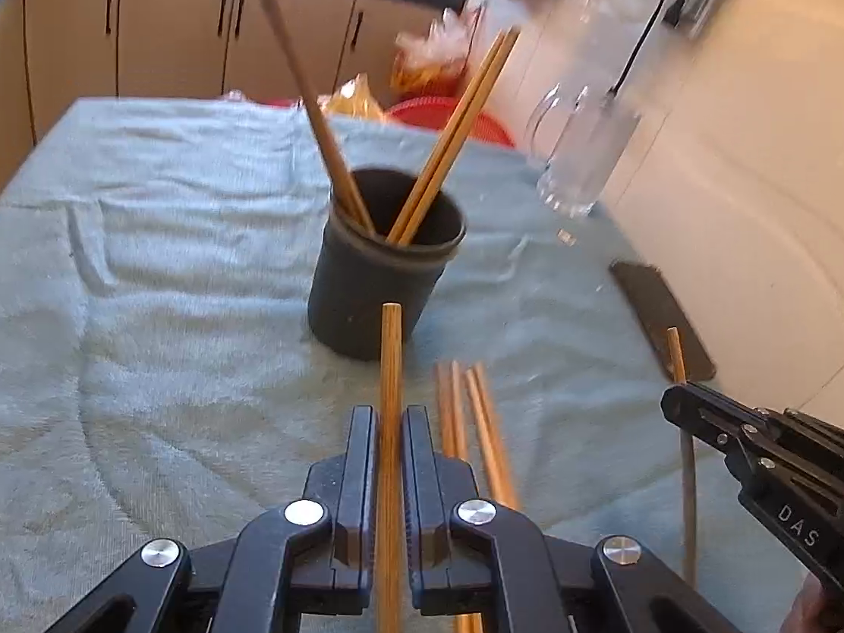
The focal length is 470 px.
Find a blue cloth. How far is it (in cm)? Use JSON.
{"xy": [118, 377], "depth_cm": 24.1}
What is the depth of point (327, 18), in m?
1.223
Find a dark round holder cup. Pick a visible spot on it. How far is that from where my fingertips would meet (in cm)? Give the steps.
Where the fingertips would meet: at (389, 421), depth ≈ 13.1 cm
Dark round holder cup: at (362, 271), depth ≈ 25.2 cm
Forward = object depth - fingertip depth = 25.2 - 13.1 = 12.1 cm
Right of the fingertips ≈ -1.5 cm
Down from the fingertips ≈ -5.0 cm
Distance = √(forward² + right² + down²) = √(12.1² + (-1.5)² + (-5.0)²) = 13.2 cm
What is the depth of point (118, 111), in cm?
44.6
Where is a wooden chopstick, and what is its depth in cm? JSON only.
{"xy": [345, 189], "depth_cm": 24.3}
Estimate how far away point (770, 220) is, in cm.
43.0
